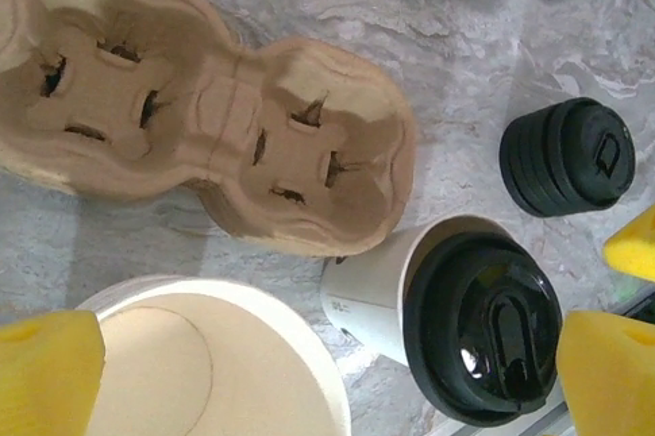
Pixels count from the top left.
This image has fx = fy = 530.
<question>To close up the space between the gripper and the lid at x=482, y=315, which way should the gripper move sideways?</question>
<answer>right</answer>
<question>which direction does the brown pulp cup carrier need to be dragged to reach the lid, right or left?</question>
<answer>right</answer>
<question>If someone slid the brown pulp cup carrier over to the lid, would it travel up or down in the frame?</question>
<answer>down</answer>
